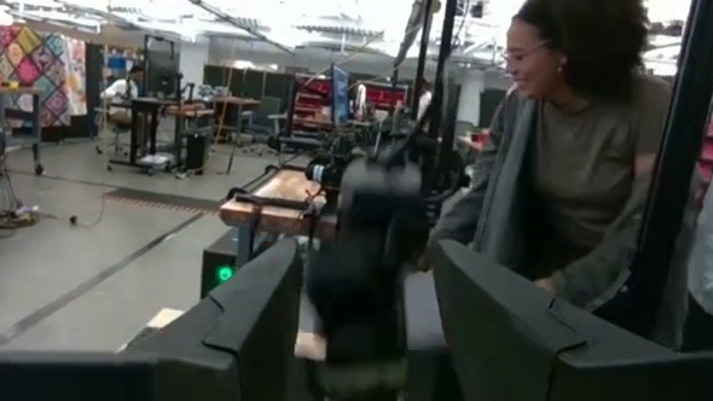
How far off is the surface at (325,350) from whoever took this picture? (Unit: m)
The surface at (325,350) sits about 0.311m away.
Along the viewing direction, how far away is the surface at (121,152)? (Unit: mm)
5806mm or so.
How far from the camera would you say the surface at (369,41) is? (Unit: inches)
I'd estimate 206.1in.
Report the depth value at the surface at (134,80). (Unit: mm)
Somewhere near 5473mm.
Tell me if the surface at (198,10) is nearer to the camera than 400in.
yes
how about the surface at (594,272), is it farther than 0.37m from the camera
yes
